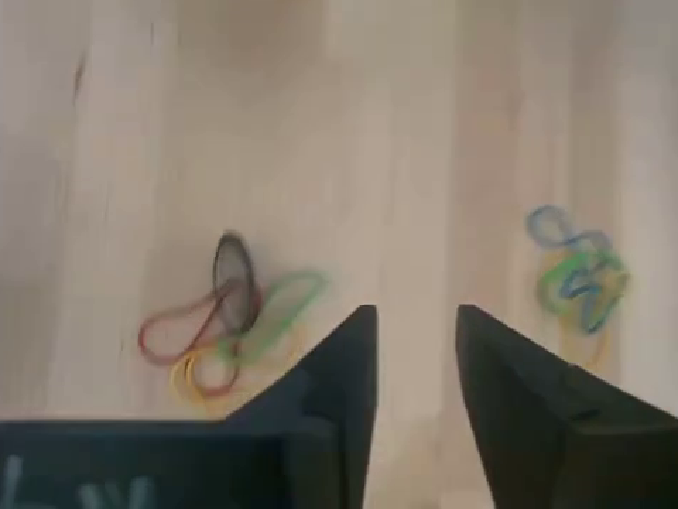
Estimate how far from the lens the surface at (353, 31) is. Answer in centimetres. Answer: About 30.9 cm.
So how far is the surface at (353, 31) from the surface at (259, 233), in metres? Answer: Close to 0.152 m.
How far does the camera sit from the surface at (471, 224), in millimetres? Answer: It's roughly 314 mm from the lens.
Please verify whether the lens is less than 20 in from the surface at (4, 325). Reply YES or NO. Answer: YES.
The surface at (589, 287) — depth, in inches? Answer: Maybe 12.9 in.
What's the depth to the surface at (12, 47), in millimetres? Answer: Roughly 268 mm.
